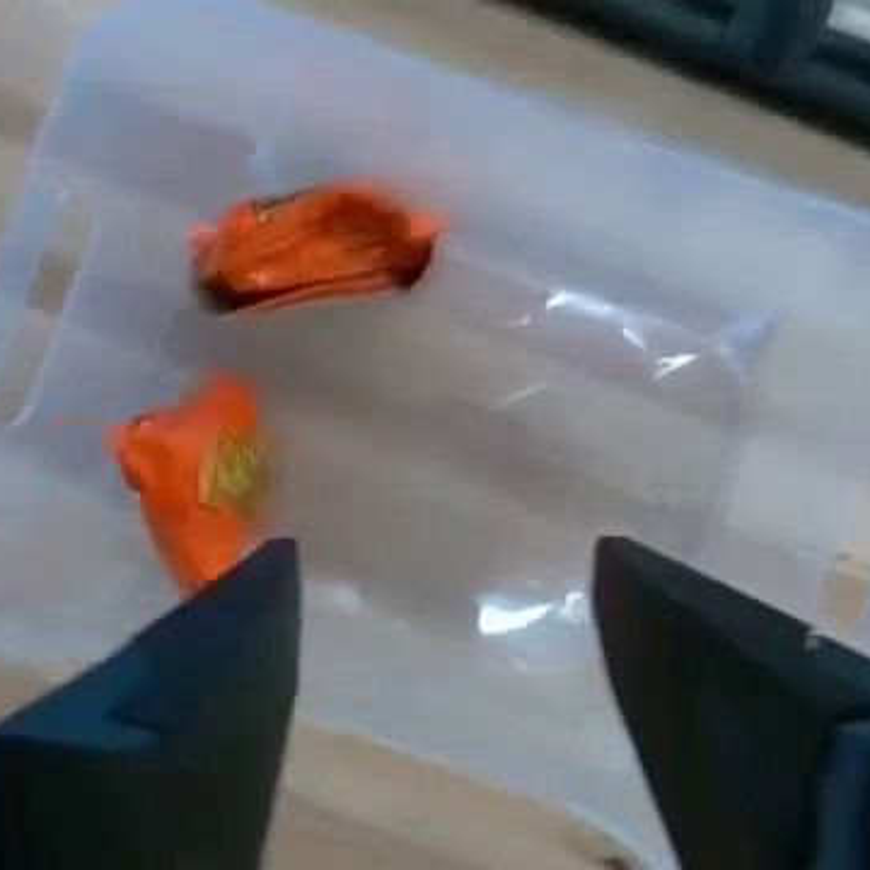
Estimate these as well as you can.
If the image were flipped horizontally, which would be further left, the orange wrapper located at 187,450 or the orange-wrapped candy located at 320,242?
the orange-wrapped candy
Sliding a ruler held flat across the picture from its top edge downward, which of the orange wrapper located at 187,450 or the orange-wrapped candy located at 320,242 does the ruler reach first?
the orange-wrapped candy
